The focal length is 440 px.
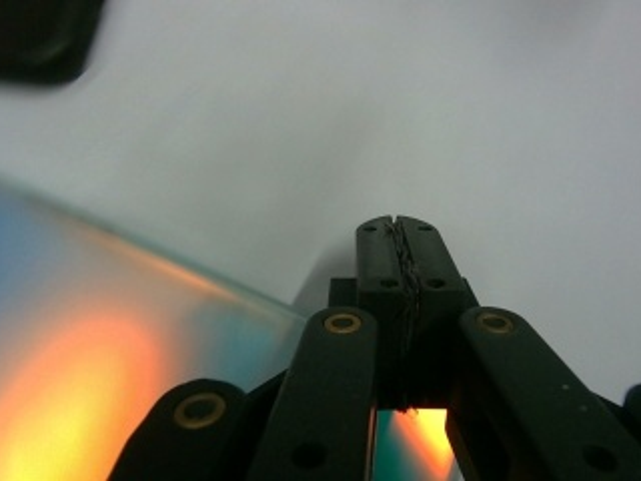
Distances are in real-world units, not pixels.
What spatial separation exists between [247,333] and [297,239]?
1.09 inches

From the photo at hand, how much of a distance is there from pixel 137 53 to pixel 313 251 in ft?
0.280

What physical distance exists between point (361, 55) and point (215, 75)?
48 millimetres

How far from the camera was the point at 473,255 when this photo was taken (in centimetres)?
11.8

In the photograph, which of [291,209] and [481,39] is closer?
[291,209]

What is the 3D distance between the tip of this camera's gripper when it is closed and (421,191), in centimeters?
2.7

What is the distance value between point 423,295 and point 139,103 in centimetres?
10.4

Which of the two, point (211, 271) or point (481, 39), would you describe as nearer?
point (211, 271)

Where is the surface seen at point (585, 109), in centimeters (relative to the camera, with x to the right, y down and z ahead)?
(8.9, -4.4, 13.9)

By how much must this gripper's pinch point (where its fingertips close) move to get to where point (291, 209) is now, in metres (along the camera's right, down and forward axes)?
(-0.026, -0.016, 0.008)

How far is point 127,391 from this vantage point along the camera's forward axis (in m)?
0.102

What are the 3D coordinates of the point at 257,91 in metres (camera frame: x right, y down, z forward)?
(-0.019, -0.046, 0.136)

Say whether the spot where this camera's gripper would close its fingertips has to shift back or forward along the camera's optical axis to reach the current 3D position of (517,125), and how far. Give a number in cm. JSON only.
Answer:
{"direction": "forward", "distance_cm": 2.3}

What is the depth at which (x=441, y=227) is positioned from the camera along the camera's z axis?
0.121 m

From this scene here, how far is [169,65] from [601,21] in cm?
15.6

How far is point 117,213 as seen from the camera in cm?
11.8

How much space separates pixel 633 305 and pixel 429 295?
7.8 cm

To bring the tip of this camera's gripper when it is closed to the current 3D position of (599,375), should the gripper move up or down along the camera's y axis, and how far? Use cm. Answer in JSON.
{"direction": "down", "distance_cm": 2.7}

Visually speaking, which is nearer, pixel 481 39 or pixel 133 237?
pixel 133 237

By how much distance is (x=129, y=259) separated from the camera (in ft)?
0.372

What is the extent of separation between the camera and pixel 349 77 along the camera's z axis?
139mm

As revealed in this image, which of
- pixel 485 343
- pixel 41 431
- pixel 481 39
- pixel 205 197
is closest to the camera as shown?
pixel 485 343

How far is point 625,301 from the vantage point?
115 mm

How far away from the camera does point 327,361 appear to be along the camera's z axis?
0.064 meters

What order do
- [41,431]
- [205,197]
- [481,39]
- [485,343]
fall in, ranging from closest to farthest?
[485,343]
[41,431]
[205,197]
[481,39]

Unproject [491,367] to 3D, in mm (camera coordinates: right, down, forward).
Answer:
(25, 19, 62)

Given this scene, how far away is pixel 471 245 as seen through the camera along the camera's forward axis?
0.391 ft
